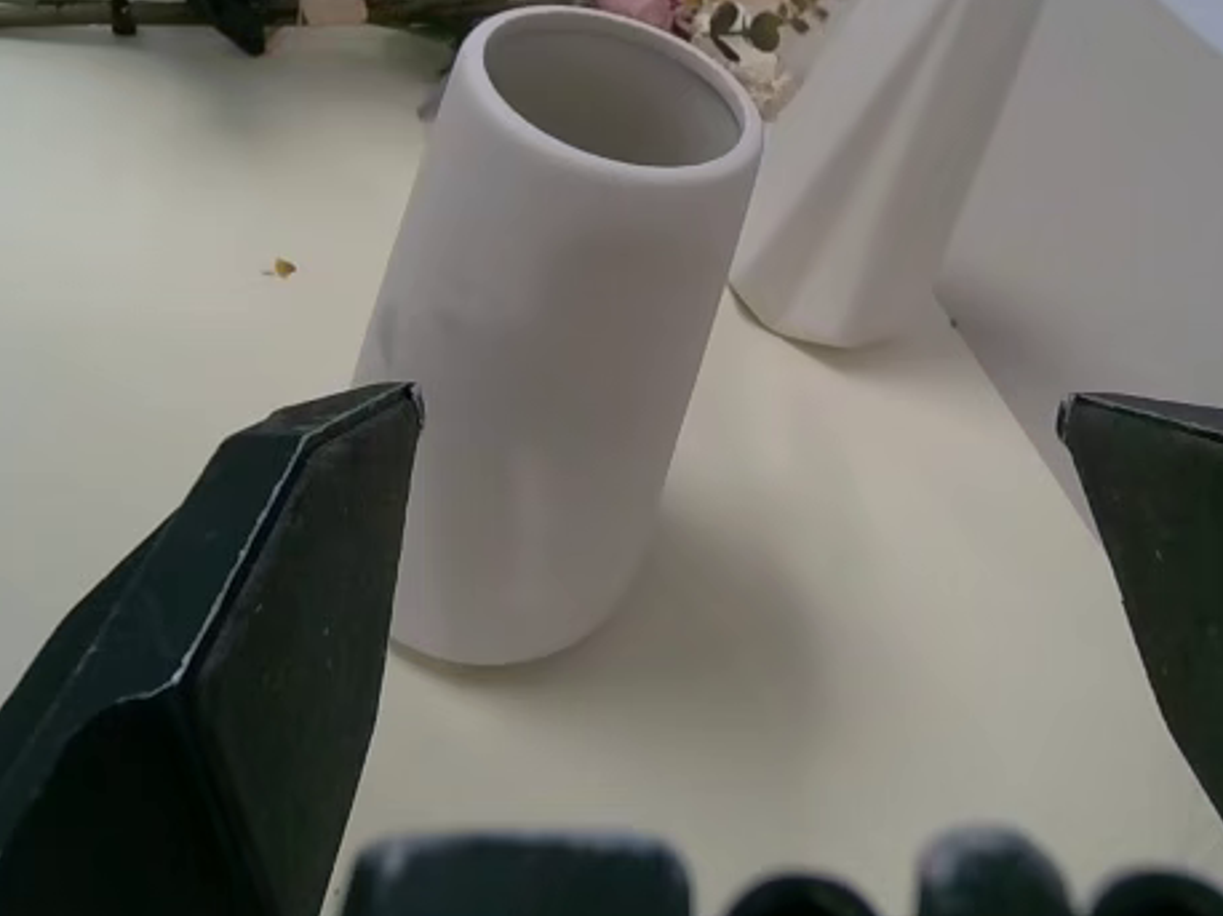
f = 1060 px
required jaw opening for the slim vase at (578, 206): 6.6cm
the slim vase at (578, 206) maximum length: 14.3cm
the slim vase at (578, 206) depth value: 17.7cm
